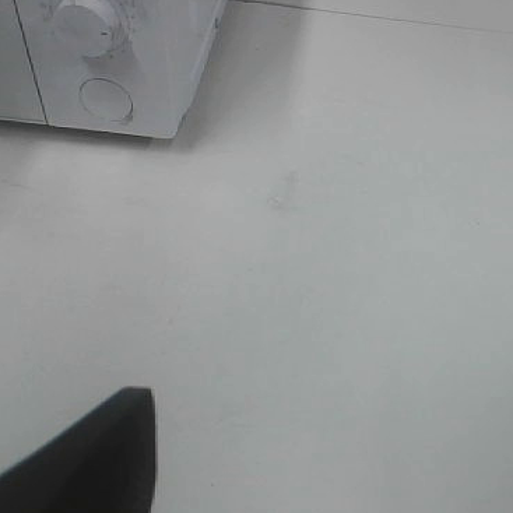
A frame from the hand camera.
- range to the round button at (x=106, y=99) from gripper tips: 43.5 cm.
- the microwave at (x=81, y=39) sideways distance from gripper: 16.5 cm left.
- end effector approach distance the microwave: 36.4 cm.
